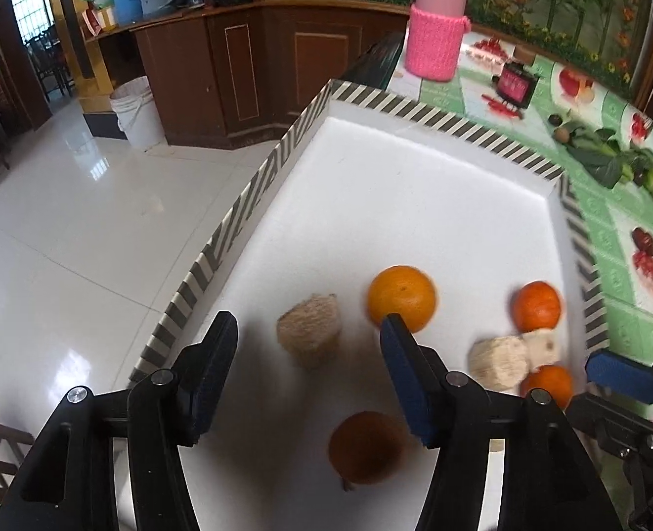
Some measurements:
**Question:** For the tray at (x=410, y=181) and the rough beige chunk at (x=309, y=332), whose distance to the camera is larger?
**Answer:** tray

**Question:** What is the distance between the camera and the shaded orange at (x=365, y=447) in centimetres?
**Answer:** 9.9

**Question:** Does the surface at (x=255, y=261) or the surface at (x=157, y=331) sit farther from the camera?
**Answer:** surface at (x=255, y=261)

**Question:** What's the range from the camera to the surface at (x=74, y=169) in centimetres?
**Answer:** 135.1

**Question:** Seen from the camera, which is farther off, the surface at (x=158, y=258) or the surface at (x=363, y=184)?
**Answer:** surface at (x=158, y=258)

**Question:** Do you think the surface at (x=271, y=336) or the surface at (x=68, y=363) is closer to the camera?
**Answer:** surface at (x=271, y=336)

